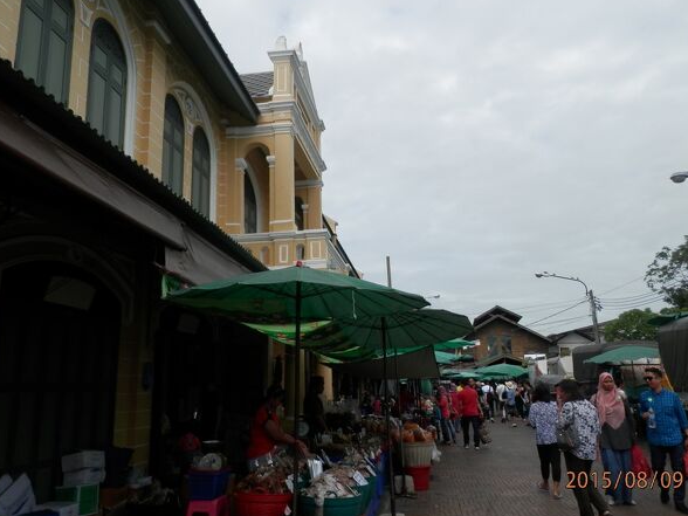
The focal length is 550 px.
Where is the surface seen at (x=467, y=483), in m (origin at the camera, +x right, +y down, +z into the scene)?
(2.28, 4.16, 10.10)

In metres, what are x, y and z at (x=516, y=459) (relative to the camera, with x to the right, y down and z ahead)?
(4.19, 4.88, 13.28)

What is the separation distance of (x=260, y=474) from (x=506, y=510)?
4478mm

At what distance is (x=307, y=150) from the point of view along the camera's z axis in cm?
1534

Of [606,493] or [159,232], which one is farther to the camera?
[606,493]

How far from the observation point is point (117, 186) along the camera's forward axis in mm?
4415

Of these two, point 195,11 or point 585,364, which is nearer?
point 195,11

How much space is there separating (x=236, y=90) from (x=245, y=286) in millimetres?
9064

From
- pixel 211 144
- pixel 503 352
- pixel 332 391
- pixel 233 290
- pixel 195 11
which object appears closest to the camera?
pixel 233 290

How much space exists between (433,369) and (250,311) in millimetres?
8001

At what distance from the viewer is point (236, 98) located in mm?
12786

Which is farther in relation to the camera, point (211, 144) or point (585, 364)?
point (585, 364)

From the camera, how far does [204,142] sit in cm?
1246

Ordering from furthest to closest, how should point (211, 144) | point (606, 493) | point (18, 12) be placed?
point (211, 144) > point (606, 493) > point (18, 12)

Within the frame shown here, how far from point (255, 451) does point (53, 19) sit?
6219mm

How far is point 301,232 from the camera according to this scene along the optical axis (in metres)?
13.1

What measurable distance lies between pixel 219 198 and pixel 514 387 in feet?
69.2

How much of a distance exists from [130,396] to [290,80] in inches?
367

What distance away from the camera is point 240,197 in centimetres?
1298

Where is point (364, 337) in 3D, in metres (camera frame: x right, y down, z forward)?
(0.32, 1.26, 8.70)

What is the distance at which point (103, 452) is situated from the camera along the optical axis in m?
6.61

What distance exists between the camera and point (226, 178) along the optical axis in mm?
13031

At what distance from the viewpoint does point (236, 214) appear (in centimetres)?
1287
